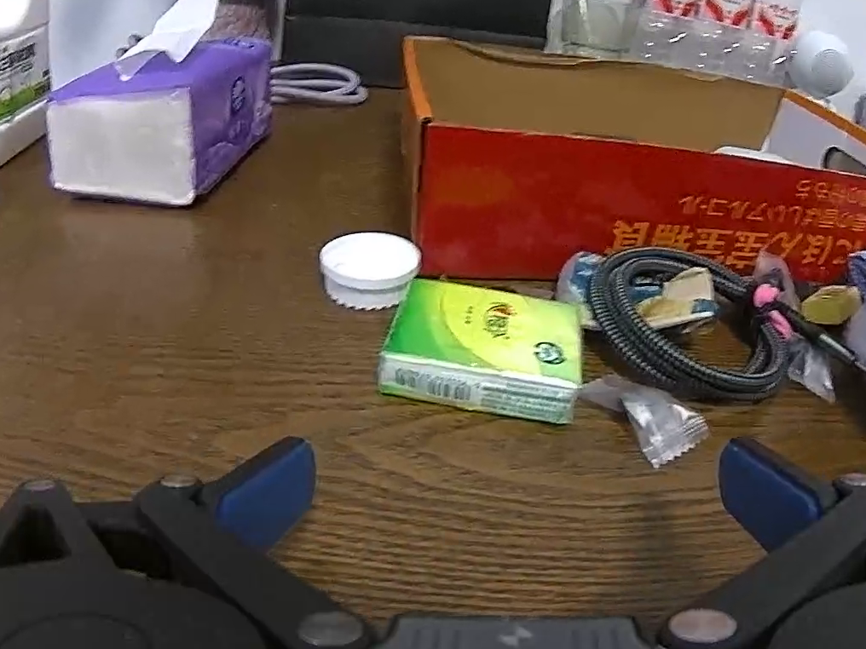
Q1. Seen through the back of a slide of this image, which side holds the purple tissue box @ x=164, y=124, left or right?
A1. right

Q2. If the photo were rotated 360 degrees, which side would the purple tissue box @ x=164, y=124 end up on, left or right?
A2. left

